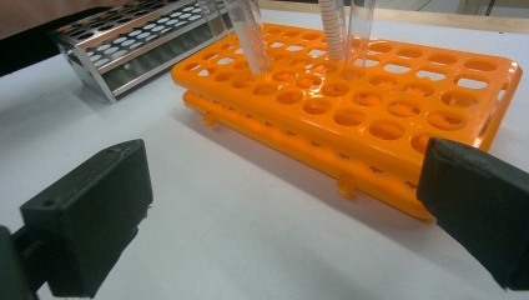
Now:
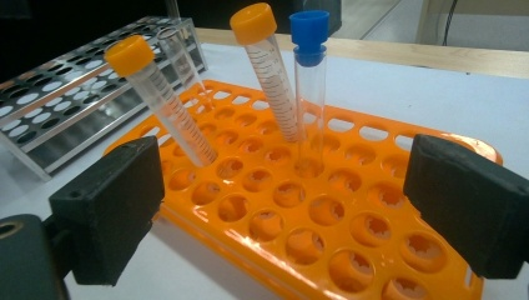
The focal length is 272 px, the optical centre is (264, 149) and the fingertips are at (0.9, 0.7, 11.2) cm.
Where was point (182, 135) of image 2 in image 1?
[252, 48]
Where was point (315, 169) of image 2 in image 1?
[357, 75]
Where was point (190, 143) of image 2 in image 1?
[256, 54]
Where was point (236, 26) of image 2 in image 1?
out of view
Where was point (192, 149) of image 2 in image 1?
[256, 59]
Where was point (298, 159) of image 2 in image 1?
[344, 69]
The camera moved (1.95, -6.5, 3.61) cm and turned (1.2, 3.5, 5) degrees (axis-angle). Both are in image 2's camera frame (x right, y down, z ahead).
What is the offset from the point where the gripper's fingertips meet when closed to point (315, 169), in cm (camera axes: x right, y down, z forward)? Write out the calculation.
Same point in image 1: (357, 75)
Lens distortion: small
Without the rotation = (357, 75) rotated by (-1.2, -3.5, -5) degrees = (332, 75)
Disparity in y = 75 − 169 = -94 px
Pixels from centre = 75 − 149 = -74 px
Depth = (focal length × move down − pixels from centre × move ahead) ÷ disparity = (272 × (-6.5) − (-74) × 3.61) ÷ (-94) = (-1768 − (-267.14)) ÷ (-94) = -1500.86 ÷ (-94) = 16.0 cm
Right of the camera = (x − centre x) × depth ÷ focal length = (315 − 264) × 16.0 ÷ 272 = 3.0 cm
Down from the camera = (y − centre y) × depth ÷ focal length = (169 − 149) × 16.0 ÷ 272 = 1.2 cm
From the fingertips = (right, down, depth) − fingertips = (3.0, 1.2, 16.0) − (0.9, 0.7, 11.2) = (2.1, 0.5, 4.8) cm
If I closed now, would that point be between the fingertips? no
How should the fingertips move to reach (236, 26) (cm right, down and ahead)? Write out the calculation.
Same point in image 1: out of view, so can't triangulate
Depth by eye ≈ 12.9 cm
Right of the camera = (x − centre x) × depth ÷ focal length = (236 − 264) × 12.9 ÷ 272 = -1.3 cm
Down from the camera = (y − centre y) × depth ÷ focal length = (26 − 149) × 12.9 ÷ 272 = -5.8 cm
From the fingertips = (right, down, depth) − fingertips = (-1.3, -5.8, 12.9) − (0.9, 0.7, 11.2) = (-2.2, -6.5, 1.7) cm
If I closed now, would that point be between the fingertips? no
